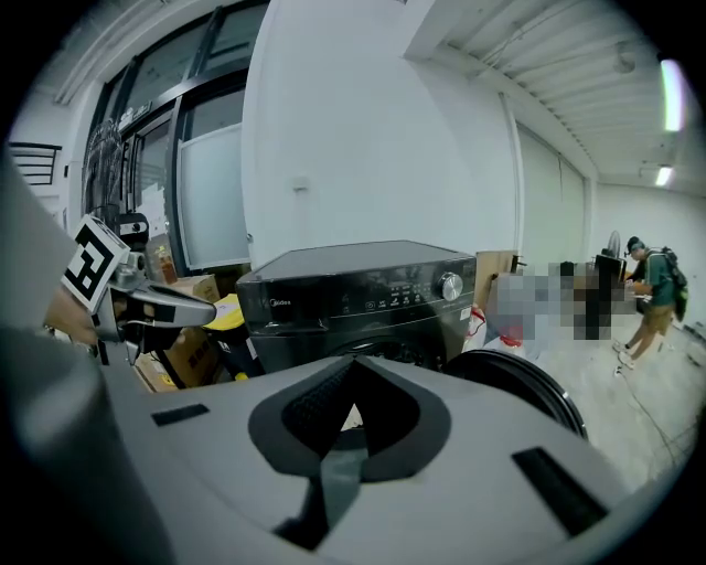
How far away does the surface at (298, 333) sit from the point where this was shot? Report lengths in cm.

That's 35.7 cm.

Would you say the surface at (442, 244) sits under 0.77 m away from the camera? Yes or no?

No.

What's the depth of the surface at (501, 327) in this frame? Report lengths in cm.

Around 123.0 cm.

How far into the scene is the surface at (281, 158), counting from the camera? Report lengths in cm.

Around 87.0 cm.

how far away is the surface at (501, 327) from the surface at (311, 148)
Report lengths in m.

It's about 2.100 m.

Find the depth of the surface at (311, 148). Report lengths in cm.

The surface at (311, 148) sits about 88.1 cm away.

